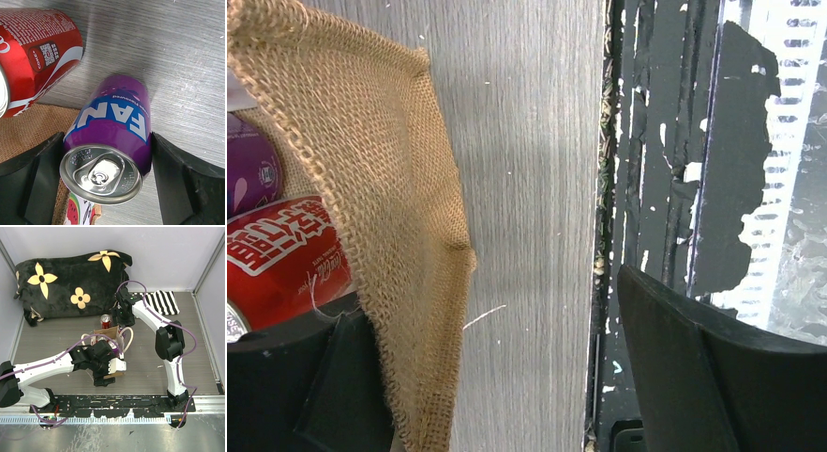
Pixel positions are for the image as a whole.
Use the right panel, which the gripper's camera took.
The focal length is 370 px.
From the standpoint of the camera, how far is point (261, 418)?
60mm

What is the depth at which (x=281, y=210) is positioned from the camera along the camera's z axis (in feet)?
0.615

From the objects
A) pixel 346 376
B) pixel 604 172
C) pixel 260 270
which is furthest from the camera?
pixel 604 172

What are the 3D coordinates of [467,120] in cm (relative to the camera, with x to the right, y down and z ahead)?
(-3.7, -6.5, 22.5)

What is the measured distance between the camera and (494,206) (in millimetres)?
242

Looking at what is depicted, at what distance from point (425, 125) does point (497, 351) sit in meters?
0.168

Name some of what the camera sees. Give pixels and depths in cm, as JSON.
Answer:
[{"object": "purple can", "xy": [246, 174], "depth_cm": 18.9}, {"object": "red can", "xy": [278, 259], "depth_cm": 15.5}]

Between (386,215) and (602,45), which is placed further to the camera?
(602,45)

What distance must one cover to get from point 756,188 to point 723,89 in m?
0.072

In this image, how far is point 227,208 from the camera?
17.7 centimetres

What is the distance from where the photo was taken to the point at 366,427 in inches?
3.67

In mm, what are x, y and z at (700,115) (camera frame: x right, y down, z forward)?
(110, -71, 233)

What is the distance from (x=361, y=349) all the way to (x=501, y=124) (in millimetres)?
168

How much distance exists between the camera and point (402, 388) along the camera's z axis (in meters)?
0.115

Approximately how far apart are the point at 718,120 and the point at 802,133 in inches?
2.37

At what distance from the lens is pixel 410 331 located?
0.126 m

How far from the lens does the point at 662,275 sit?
0.870ft
